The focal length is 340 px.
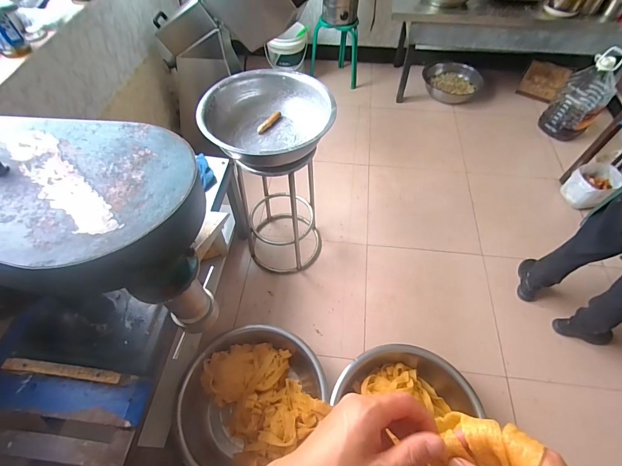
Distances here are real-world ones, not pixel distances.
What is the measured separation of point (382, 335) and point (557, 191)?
4.823ft

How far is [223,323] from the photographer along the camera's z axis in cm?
151.0

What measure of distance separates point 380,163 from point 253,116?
1136 millimetres

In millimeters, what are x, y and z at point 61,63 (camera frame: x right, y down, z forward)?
(-836, -569, 1127)

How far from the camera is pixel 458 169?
212.2cm

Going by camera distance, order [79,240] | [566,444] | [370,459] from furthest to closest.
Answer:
[566,444] > [79,240] > [370,459]

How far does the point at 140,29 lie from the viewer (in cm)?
155.9

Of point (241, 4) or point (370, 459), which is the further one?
point (241, 4)

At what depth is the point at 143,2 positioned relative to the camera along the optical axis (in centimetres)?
156.4

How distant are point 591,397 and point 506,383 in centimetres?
33.5

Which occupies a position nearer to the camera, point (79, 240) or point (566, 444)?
point (79, 240)

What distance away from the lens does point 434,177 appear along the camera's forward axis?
207.8cm

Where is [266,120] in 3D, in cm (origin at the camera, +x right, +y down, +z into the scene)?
(-16.2, -40.8, 122.1)

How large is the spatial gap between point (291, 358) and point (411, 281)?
27.47 inches

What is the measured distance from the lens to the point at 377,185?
203.3 cm

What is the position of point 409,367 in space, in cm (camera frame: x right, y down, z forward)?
(39.8, 54.3, 135.4)

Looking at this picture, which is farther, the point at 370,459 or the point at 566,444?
the point at 566,444

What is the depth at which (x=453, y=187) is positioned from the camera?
2028 millimetres

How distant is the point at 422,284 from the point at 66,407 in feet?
4.72

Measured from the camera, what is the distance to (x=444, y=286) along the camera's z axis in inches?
64.78

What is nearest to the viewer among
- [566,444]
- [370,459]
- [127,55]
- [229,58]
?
[370,459]

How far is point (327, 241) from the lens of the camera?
1.77 m

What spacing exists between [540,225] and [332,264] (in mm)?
1217
